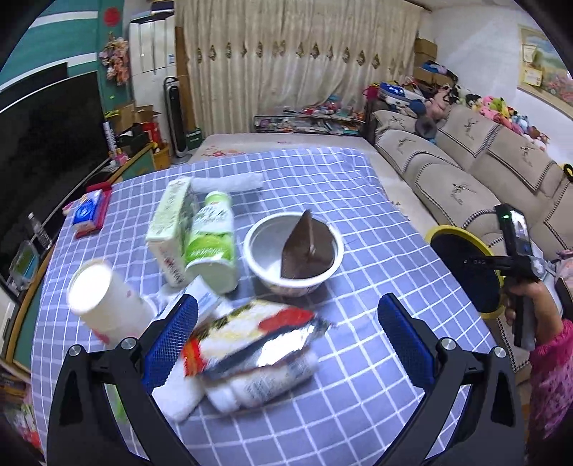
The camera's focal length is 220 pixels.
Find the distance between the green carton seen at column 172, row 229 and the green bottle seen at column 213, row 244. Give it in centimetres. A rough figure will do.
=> 4 cm
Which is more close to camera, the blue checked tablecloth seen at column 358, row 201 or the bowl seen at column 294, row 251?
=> The bowl
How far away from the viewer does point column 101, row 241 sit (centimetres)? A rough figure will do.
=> 27 cm
